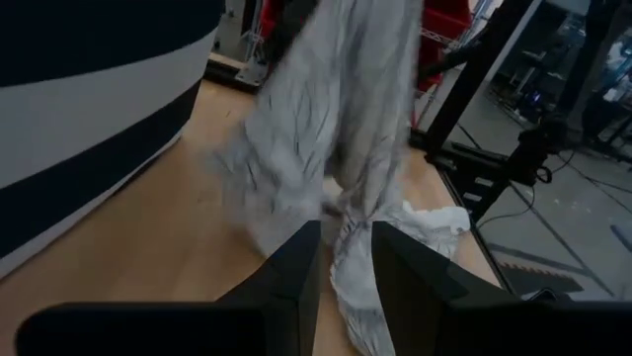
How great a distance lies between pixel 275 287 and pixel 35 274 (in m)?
0.278

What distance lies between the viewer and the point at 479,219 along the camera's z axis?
0.800 meters

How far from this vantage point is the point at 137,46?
0.220 metres

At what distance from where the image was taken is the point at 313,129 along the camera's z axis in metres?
0.237

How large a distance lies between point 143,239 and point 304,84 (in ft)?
0.687

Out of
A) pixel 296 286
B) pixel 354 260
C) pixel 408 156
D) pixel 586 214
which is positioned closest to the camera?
pixel 296 286

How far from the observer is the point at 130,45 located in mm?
214

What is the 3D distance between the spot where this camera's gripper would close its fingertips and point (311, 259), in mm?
36

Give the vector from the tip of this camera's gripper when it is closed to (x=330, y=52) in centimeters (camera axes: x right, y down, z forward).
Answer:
(-0.2, -10.6, 10.6)

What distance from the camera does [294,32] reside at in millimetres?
569

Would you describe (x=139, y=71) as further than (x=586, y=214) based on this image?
No

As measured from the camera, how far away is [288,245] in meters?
0.084

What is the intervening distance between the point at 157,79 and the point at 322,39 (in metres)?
0.149

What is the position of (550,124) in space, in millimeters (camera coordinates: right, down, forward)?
(488, -120, 666)

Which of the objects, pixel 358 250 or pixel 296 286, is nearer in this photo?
pixel 296 286

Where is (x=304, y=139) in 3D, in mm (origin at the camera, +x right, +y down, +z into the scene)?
(-10, -31, 241)

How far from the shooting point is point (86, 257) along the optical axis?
26.4 centimetres

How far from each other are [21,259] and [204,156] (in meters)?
0.229

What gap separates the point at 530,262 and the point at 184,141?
2.250 metres

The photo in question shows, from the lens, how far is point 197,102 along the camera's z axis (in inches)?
21.73

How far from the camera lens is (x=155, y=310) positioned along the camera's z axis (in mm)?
35

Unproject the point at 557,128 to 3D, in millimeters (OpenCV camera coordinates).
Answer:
(499, -111, 660)

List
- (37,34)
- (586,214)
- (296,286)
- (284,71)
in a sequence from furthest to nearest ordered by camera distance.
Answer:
(586,214)
(284,71)
(37,34)
(296,286)

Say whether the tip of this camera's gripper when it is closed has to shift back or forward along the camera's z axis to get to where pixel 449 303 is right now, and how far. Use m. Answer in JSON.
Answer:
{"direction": "back", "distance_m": 0.052}

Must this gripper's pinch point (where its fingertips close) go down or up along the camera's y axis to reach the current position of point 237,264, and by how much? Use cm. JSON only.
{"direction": "down", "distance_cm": 6.2}

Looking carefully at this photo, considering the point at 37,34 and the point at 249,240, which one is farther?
the point at 249,240

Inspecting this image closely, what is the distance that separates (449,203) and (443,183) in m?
0.073
